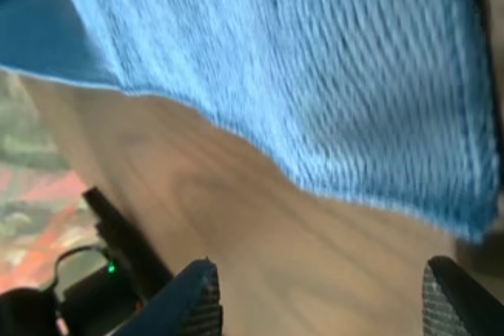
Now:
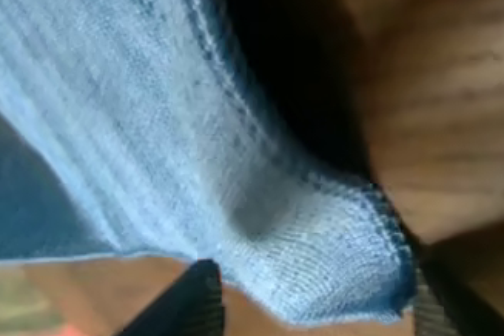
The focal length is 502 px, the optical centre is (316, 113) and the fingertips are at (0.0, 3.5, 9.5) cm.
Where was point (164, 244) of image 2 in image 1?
[169, 83]
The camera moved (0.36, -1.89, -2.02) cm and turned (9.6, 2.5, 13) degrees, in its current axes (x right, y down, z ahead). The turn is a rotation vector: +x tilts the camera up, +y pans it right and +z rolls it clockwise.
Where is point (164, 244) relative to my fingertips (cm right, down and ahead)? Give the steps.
In image 1: (169, 83)
Lens distortion: small
With the camera's turn undone = (169, 83) rotated by (-9.6, -2.5, -13) degrees = (150, 204)
Shift in y = 204 - 244 = -40 px
Pixels from centre = 204 - 113 = 91 px
Depth = (focal length * move down - pixels from centre * move ahead) / shift = (502 * (-1.89) - 91 * (-2.02)) / (-40) = (-948.78 - (-183.82)) / (-40) = -764.96 / (-40) = 19.1 cm
Right of the camera = (x - centre x) * depth / focal length = (164 - 316) * 19.1 / 502 = -5.8 cm
Down from the camera = (y - centre y) * depth / focal length = (244 - 113) * 19.1 / 502 = 5.0 cm
Offset = (right, down, depth) - fingertips = (-5.8, 5.0, 19.1) - (0.0, 3.5, 9.5) = (-5.8, 1.5, 9.6) cm
Between the fingers? no
